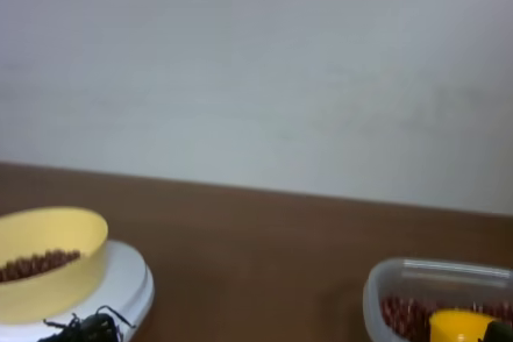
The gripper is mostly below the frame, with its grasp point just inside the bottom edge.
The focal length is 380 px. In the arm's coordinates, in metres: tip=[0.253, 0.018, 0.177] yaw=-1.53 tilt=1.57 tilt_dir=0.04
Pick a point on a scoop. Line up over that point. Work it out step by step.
Scoop: at (460, 330)
Going straight down, the gripper lands: below the picture
Gap right in the picture ≈ 0.124 m
Gap up in the picture ≈ 0.145 m
Picture right, in the arm's axes = (cos(yaw), sin(yaw)) = (cos(-1.53), sin(-1.53)) = (0.041, -0.999)
Picture up, in the arm's axes = (-sin(yaw), cos(yaw)) = (0.999, 0.041)
Move = gap right × picture right + gap up × picture up = 0.124 × (0.041, -0.999) + 0.145 × (0.999, 0.041) = (0.150, -0.118) m
New position = tip + move = (0.253, 0.018) + (0.150, -0.118) = (0.403, -0.100) m
Length of the move = √(0.150² + (-0.118)²) = 0.191 m
Lined up before moving (within 0.02 m)? 0.191 ≥ 0.02, so no
